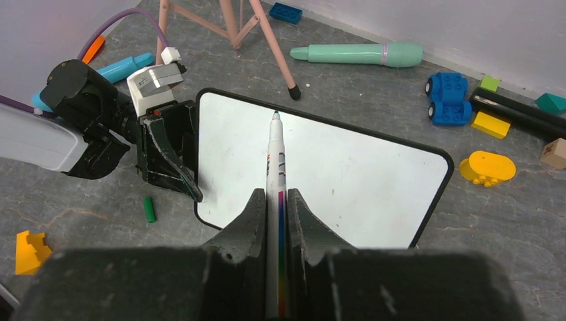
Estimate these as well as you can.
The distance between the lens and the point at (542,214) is 0.417m.
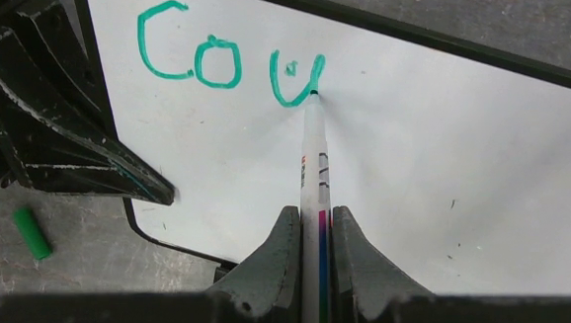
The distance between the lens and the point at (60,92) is 0.234m.
